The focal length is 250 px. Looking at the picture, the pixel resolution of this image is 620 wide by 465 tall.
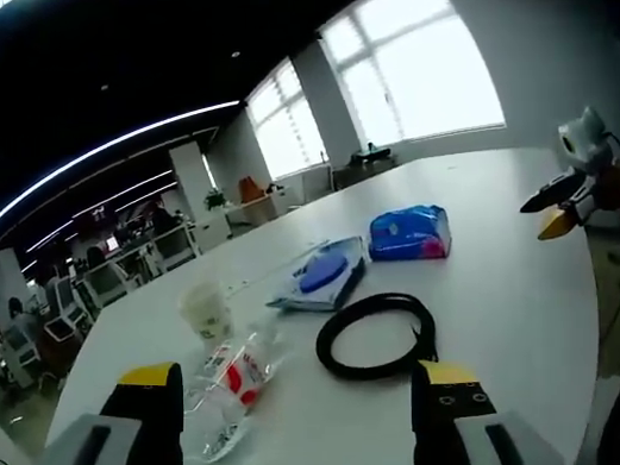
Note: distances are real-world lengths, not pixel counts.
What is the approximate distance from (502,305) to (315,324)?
0.23m

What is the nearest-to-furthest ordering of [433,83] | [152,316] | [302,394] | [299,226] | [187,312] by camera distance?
[302,394] < [187,312] < [152,316] < [299,226] < [433,83]

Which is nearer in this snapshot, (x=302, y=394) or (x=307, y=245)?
(x=302, y=394)

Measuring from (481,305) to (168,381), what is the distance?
0.29 metres

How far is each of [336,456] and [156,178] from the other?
619.0 cm

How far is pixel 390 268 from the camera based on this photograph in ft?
1.29

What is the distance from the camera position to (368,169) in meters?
2.81

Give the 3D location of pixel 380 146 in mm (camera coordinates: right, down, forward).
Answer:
(891, -1098, 3025)

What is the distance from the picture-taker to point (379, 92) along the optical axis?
269.3 centimetres

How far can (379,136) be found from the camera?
117.43 inches

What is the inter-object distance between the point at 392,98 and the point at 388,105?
11.1cm

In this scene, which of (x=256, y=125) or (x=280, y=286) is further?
(x=256, y=125)

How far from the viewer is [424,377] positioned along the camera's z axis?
83 mm

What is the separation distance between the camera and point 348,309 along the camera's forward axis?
0.30 m

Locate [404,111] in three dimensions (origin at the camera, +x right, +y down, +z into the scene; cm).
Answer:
(108.1, -141.3, 255.0)

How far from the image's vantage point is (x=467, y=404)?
0.06m

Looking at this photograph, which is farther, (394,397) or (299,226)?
(299,226)

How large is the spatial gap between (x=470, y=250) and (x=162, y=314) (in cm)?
70.1

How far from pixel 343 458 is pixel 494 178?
0.87 metres

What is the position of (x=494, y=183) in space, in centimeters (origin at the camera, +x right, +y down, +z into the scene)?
(56.7, -16.0, 62.1)

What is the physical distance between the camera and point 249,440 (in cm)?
16.3

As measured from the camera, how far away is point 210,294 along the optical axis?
31.8 centimetres

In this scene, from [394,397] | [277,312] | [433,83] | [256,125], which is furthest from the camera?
[256,125]
